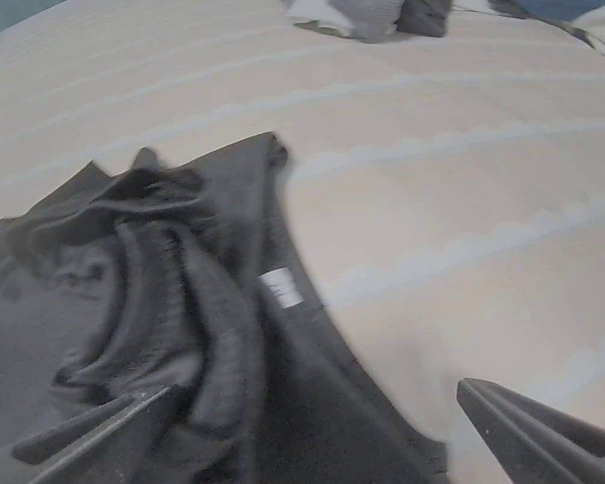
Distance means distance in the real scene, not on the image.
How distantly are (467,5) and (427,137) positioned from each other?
0.326 metres

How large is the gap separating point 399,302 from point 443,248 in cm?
3.7

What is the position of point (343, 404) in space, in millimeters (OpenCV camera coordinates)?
(14, 56, 101)

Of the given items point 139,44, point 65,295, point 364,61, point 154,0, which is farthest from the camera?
point 154,0

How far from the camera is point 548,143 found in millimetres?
181

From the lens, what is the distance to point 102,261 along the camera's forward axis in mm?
133

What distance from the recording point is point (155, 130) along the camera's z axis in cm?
21.4

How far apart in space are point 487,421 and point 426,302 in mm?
65

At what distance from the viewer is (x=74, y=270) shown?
13.5 centimetres

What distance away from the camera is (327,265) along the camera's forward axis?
146 mm

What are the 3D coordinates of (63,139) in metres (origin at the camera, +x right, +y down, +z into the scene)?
(-0.209, -0.088, 0.224)

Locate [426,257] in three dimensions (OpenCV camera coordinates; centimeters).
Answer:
(5.9, 0.8, 14.3)

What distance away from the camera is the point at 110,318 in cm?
11.5

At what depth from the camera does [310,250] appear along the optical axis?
15.0 centimetres

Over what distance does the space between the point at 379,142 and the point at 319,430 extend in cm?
16.1

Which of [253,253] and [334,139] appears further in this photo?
[334,139]

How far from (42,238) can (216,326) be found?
11.8 cm

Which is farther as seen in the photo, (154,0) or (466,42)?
(154,0)

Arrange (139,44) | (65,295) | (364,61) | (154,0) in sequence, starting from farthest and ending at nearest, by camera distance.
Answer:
1. (154,0)
2. (139,44)
3. (364,61)
4. (65,295)

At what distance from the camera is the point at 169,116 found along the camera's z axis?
0.221 metres

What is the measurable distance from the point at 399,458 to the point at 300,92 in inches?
9.10

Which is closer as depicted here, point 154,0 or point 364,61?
point 364,61

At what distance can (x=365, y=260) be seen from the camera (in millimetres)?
145
